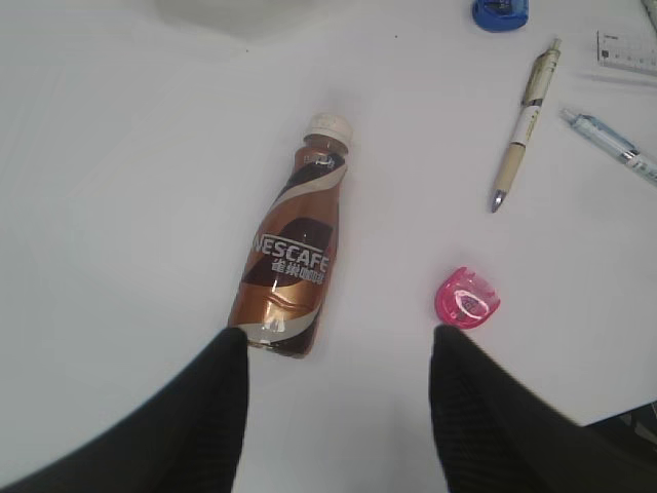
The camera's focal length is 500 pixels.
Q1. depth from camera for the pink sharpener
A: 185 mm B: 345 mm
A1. B: 345 mm

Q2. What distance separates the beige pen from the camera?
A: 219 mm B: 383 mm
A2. B: 383 mm

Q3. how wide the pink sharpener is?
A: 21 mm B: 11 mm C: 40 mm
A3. C: 40 mm

